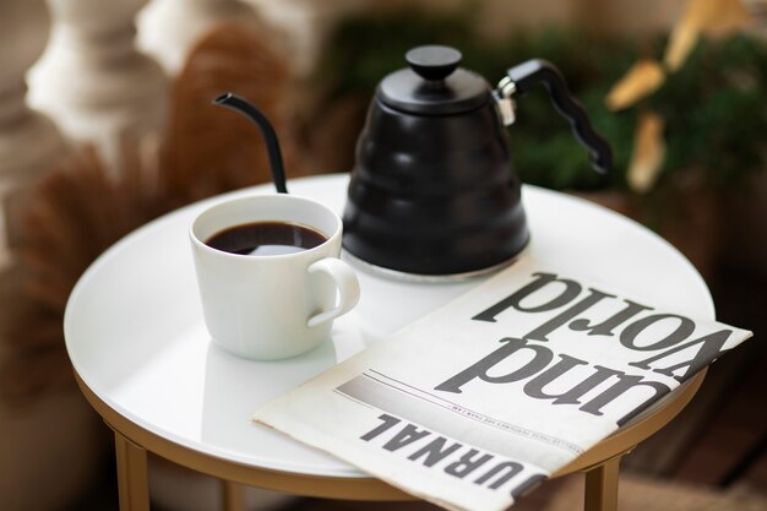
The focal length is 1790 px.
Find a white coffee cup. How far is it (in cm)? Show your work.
Position in the image: (272, 281)
Opposite edges: (226, 200), (311, 348)
Apparent span = √((311 - 226)² + (348 - 200)²) = 171 px
Real span ≈ 10.4 cm
Distance from the camera = focal length × real span / apparent span = 1790 × 10.4 / 171 = 108.9 cm
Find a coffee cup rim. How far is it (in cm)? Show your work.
Position in the image: (276, 218)
Opposite edges: (189, 226), (342, 224)
Apparent span = √((342 - 189)² + (226 - 224)²) = 153 px
Real span ≈ 9.7 cm
Distance from the camera = focal length × real span / apparent span = 1790 × 9.7 / 153 = 113.5 cm
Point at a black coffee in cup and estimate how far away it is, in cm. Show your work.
Position in the image: (266, 239)
Opposite edges: (205, 242), (326, 238)
Apparent span = √((326 - 205)² + (242 - 238)²) = 121 px
Real span ≈ 7.6 cm
Distance from the camera = focal length × real span / apparent span = 1790 × 7.6 / 121 = 112.4 cm
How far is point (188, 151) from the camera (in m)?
1.471
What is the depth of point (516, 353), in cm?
110.0
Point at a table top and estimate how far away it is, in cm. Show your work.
Position in the image: (226, 390)
Opposite edges: (74, 365), (676, 253)
Apparent span = √((676 - 74)² + (365 - 253)²) = 612 px
Real span ≈ 39.3 cm
Distance from the camera = focal length × real span / apparent span = 1790 × 39.3 / 612 = 114.9 cm
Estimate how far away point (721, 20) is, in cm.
142.9
